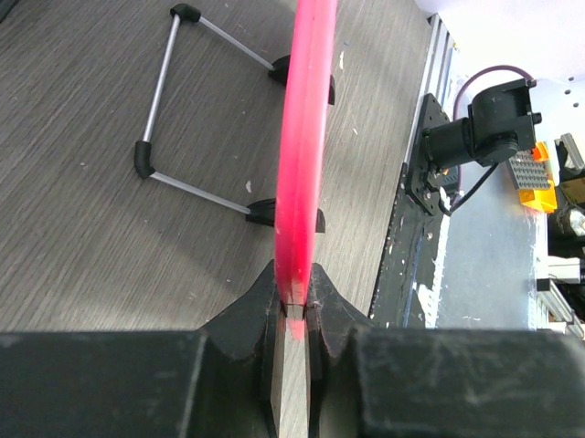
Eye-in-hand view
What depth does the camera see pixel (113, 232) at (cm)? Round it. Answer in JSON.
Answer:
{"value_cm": 26}
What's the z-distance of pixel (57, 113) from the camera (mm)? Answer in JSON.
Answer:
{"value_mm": 245}
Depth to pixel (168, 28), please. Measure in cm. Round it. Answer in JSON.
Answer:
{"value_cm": 31}
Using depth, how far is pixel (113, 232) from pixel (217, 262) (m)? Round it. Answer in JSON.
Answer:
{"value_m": 0.08}
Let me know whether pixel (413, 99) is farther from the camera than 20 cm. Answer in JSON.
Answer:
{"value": true}
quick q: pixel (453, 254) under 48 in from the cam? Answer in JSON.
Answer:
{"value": true}
